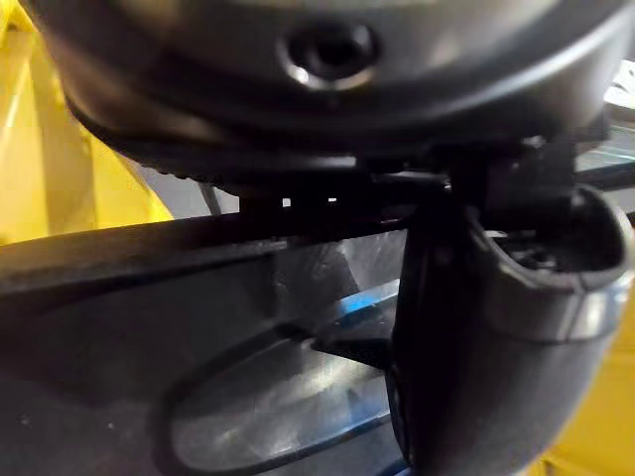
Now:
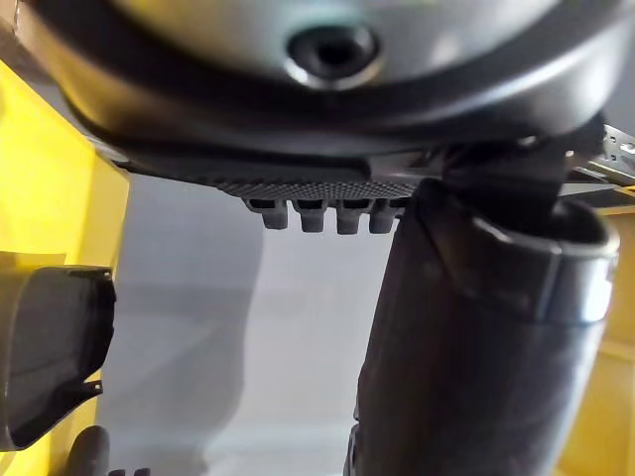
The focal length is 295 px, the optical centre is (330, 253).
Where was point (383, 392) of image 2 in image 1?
on the gripper
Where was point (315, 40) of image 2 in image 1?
on the gripper
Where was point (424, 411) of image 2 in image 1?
on the gripper
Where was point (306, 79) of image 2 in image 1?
moved
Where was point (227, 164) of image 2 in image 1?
on the gripper
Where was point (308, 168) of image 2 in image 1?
on the gripper
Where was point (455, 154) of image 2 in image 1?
on the gripper
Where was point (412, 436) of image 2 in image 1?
on the gripper
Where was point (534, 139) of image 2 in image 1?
on the gripper
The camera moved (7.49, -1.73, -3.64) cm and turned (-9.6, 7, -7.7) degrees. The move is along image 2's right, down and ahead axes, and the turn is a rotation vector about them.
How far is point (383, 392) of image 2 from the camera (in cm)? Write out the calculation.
Match in image 1: it moves with the camera, so can't triangulate
Estimated depth ~ 6.5 cm
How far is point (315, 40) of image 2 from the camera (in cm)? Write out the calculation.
Match in image 1: it moves with the camera, so can't triangulate
Estimated depth ~ 4.1 cm
